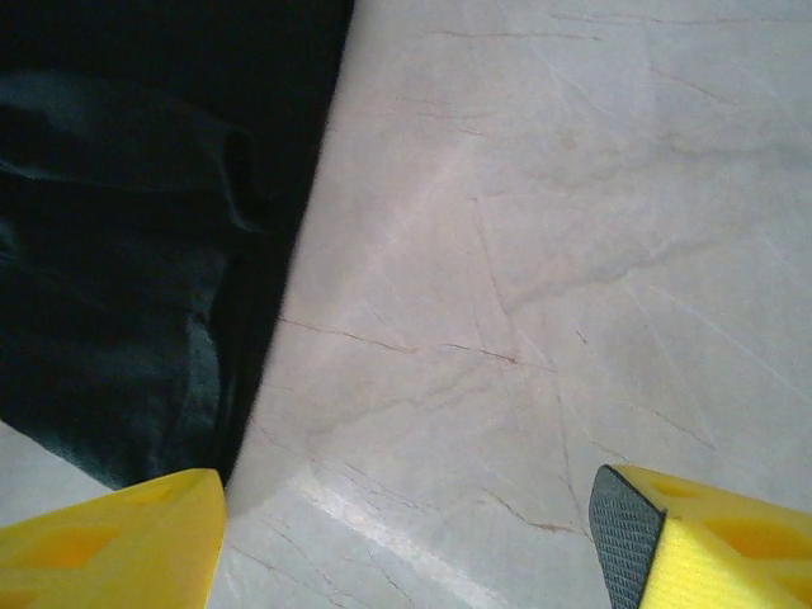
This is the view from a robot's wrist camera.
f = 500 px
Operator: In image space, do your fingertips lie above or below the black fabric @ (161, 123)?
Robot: below
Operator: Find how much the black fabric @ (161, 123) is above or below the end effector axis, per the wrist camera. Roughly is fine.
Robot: 5 cm up
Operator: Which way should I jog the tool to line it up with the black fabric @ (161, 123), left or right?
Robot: left
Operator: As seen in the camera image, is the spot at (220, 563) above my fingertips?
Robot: no
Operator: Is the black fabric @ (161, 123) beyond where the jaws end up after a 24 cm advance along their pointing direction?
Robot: no
